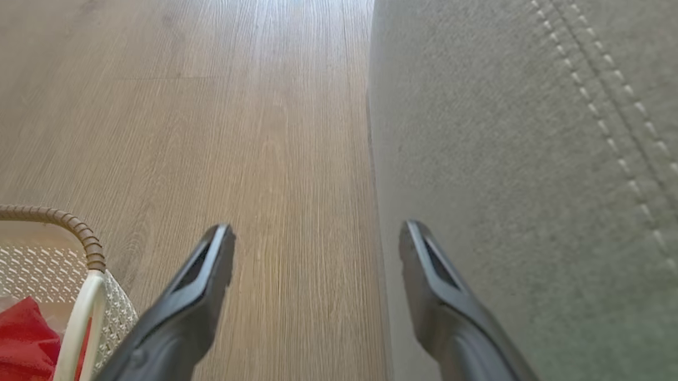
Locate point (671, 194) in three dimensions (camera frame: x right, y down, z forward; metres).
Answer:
(0.072, 0.001, 0.092)

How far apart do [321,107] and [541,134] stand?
446 mm

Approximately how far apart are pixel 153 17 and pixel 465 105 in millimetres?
669

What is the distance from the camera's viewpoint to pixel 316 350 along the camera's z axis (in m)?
0.386

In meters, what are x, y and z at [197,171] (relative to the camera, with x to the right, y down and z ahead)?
(-0.172, -0.022, 0.494)

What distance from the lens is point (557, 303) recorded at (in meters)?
0.112

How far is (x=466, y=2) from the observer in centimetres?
17.6

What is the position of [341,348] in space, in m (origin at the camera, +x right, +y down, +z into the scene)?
(0.002, 0.146, 0.388)

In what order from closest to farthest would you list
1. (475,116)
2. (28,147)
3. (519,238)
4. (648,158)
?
(648,158), (519,238), (475,116), (28,147)

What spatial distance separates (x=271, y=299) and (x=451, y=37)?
1.024ft

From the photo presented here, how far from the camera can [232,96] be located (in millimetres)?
562

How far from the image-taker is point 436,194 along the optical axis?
0.180 meters

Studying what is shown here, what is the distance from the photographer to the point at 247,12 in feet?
2.206

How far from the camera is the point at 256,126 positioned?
53.3cm

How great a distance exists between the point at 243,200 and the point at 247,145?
8.0cm

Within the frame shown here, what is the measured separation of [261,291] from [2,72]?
1.824 feet

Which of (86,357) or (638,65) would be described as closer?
(638,65)

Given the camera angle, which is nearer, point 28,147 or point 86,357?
point 86,357

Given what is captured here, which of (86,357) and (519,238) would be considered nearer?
(519,238)

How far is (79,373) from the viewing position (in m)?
0.241

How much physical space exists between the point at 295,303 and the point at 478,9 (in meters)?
0.321

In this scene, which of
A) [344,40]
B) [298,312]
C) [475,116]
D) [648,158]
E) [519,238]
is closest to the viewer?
[648,158]

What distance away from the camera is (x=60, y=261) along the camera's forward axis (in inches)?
12.21
